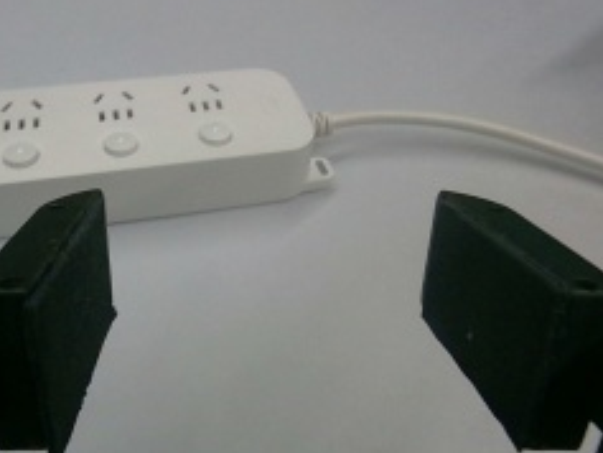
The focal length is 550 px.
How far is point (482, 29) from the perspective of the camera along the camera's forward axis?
416 mm

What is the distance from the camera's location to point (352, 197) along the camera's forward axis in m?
0.277

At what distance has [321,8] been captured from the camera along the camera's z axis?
413 millimetres

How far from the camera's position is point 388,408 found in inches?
7.94

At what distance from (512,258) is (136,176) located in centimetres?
17.6

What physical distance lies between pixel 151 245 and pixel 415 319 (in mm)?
117

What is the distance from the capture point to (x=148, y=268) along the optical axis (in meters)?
0.230

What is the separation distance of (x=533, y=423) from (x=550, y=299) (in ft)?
0.064

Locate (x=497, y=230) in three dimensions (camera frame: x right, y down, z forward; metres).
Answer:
(0.032, 0.001, 0.096)

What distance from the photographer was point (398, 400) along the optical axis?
204 mm

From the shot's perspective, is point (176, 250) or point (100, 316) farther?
point (176, 250)

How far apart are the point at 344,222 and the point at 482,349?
171 millimetres

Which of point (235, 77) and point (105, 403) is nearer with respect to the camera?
point (105, 403)

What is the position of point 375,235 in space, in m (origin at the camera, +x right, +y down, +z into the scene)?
(0.033, 0.004, 0.262)

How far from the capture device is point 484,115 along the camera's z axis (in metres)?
0.341

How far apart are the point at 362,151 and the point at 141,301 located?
0.482ft

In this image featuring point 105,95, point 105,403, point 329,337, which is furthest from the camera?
point 105,95

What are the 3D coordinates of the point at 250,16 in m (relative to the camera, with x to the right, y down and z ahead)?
(-0.037, -0.147, 0.394)

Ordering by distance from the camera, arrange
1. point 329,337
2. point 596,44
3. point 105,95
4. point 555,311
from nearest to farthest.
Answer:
point 555,311
point 329,337
point 105,95
point 596,44

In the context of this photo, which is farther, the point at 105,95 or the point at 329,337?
the point at 105,95

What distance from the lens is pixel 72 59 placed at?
1.091 feet

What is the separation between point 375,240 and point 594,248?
0.336 ft

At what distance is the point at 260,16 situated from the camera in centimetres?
39.5
